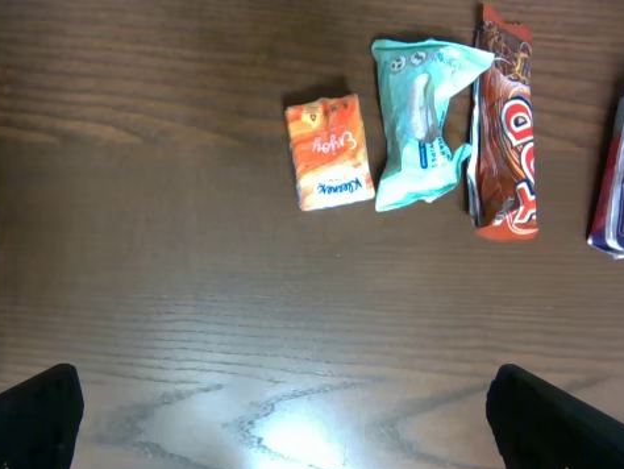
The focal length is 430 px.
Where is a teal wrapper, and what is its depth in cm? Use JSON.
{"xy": [431, 67], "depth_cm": 28.4}
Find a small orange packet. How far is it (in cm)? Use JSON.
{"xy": [323, 120], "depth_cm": 29.5}
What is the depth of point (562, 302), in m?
0.337
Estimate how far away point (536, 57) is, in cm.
33.1
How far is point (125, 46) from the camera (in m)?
0.316
